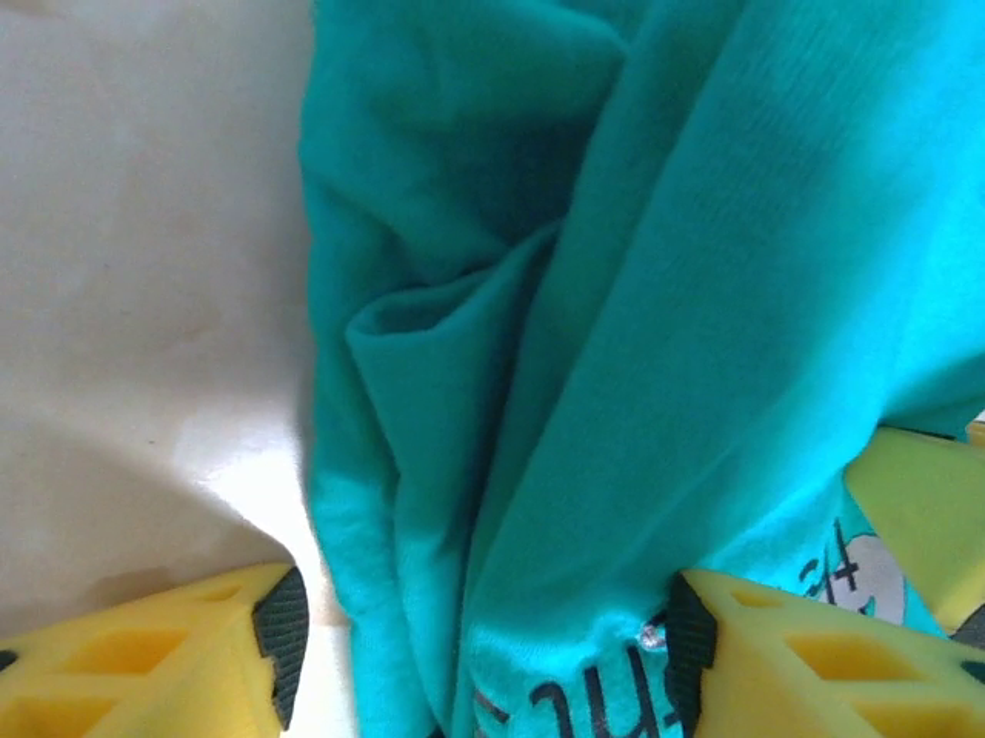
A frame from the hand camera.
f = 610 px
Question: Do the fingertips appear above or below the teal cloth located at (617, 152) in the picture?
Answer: below

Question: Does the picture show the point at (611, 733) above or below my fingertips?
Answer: below

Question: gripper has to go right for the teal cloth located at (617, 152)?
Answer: yes

